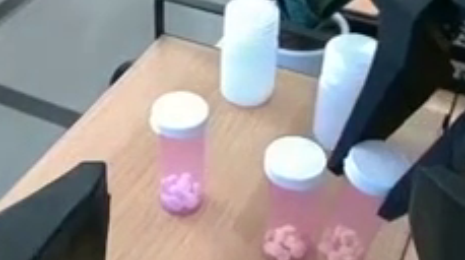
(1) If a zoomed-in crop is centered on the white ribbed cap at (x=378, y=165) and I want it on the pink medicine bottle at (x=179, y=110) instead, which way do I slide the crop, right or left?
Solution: left
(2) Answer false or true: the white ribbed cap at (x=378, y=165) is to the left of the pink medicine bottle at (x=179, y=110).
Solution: false
